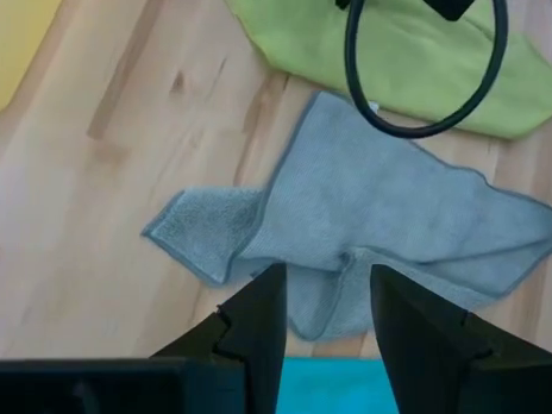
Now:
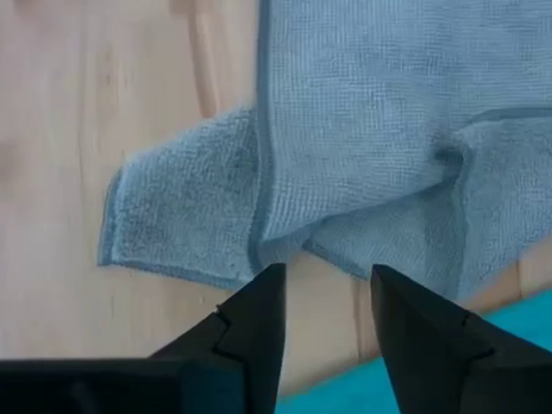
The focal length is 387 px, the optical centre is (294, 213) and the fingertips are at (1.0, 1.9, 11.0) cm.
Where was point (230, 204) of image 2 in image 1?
[226, 233]
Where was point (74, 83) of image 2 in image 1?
[177, 139]
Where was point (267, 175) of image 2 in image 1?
[256, 226]
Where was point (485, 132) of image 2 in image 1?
[366, 254]
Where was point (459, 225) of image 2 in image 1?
[336, 298]
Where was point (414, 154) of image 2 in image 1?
[329, 249]
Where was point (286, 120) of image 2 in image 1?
[275, 205]
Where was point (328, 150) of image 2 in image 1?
[289, 228]
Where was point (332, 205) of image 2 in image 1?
[279, 255]
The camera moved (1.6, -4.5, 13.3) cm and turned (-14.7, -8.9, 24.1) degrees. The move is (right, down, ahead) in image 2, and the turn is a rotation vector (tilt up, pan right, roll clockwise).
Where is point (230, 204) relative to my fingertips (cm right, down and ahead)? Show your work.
Same point in image 1: (226, 233)
Lens distortion: small
With the camera's turn undone = (226, 233) rotated by (14.7, 8.9, -24.1) degrees = (278, 150)
Shift in y = 150 − 204 = -54 px
Pixels from centre = 150 − 213 = -63 px
Depth = (focal length × move down − pixels from centre × move ahead) ÷ shift = (387 × (-4.5) − (-63) × 13.3) ÷ (-54) = (-1741.5 − (-837.9)) ÷ (-54) = -903.6 ÷ (-54) = 16.7 cm
Right of the camera = (x − centre x) × depth ÷ focal length = (230 − 294) × 16.7 ÷ 387 = -2.8 cm
Down from the camera = (y − centre y) × depth ÷ focal length = (204 − 213) × 16.7 ÷ 387 = -0.4 cm
From the fingertips = (right, down, depth) − fingertips = (-2.8, -0.4, 16.7) − (1.0, 1.9, 11.0) = (-3.8, -2.3, 5.7) cm
Between the fingers? no
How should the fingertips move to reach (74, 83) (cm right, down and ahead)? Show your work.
Same point in image 1: (177, 139)
Lens distortion: small
With the camera's turn undone = (177, 139) rotated by (14.7, 8.9, -24.1) degrees = (192, 82)
Shift in x = 192 − 74 = 118 px
Pixels from centre = 192 − 294 = -102 px
Depth = (focal length × move right − pixels from centre × move ahead) ÷ shift = (387 × 1.6 − (-102) × 13.3) ÷ 118 = (619.2 − (-1356.6)) ÷ 118 = 1975.8 ÷ 118 = 16.7 cm
Right of the camera ≈ -9.6 cm
Down from the camera ≈ -5.7 cm
From the fingertips = (right, down, depth) − fingertips = (-9.6, -5.7, 16.7) − (1.0, 1.9, 11.0) = (-10.6, -7.6, 5.7) cm
Between the fingers? no
